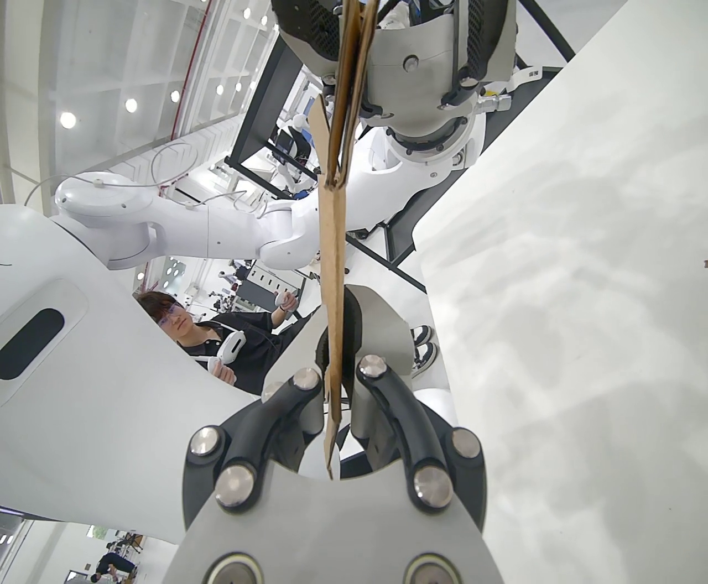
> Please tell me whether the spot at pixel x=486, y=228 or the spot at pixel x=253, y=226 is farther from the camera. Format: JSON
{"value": "spot at pixel x=253, y=226"}
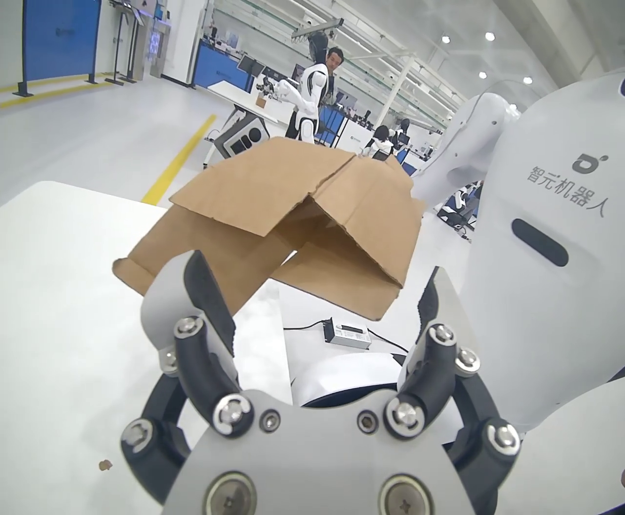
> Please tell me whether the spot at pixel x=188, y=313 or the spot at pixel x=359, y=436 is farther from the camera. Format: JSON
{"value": "spot at pixel x=188, y=313"}
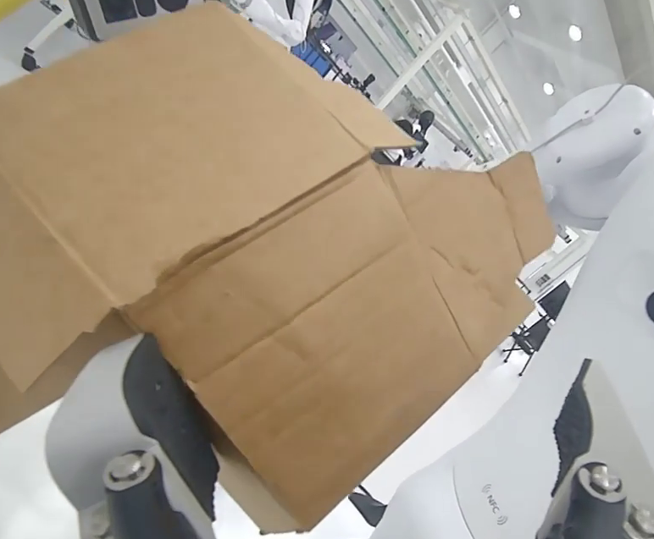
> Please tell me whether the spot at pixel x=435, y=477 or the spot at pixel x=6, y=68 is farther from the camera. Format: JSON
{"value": "spot at pixel x=6, y=68"}
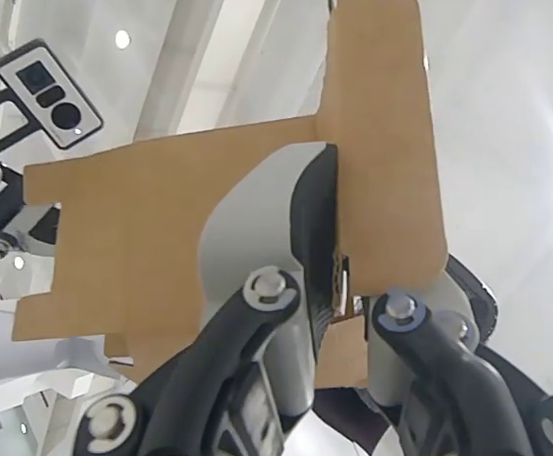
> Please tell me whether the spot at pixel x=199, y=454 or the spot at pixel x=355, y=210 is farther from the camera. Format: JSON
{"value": "spot at pixel x=355, y=210"}
